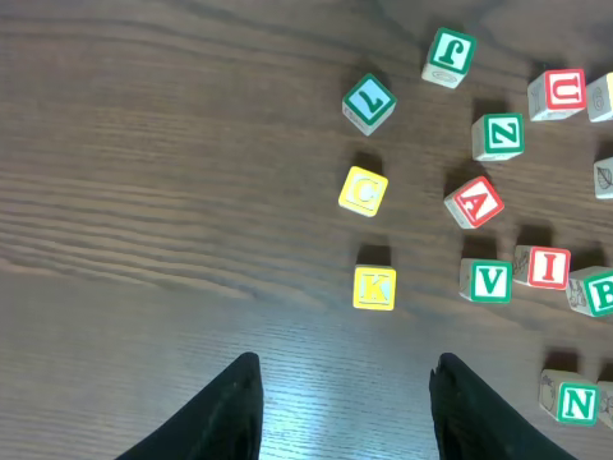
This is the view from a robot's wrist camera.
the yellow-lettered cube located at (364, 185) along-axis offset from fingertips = 22 cm.
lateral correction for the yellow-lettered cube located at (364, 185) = Right.
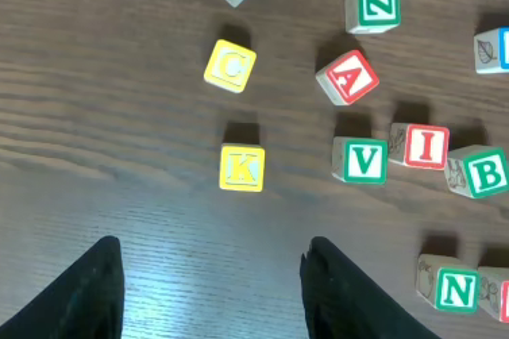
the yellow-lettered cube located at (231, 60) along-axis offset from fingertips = 22 cm.
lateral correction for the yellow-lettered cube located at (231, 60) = Right.
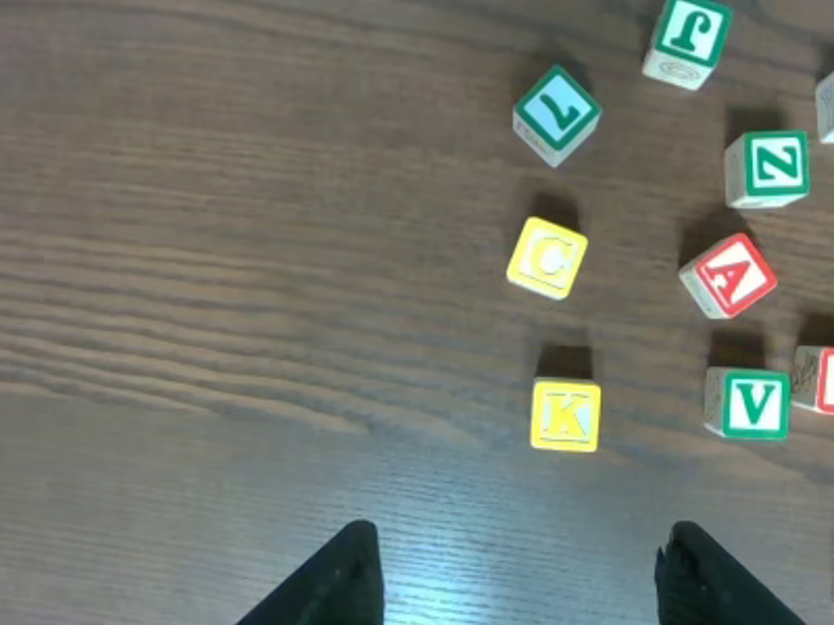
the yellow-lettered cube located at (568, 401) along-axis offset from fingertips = 19 cm.
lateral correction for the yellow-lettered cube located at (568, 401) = Right.
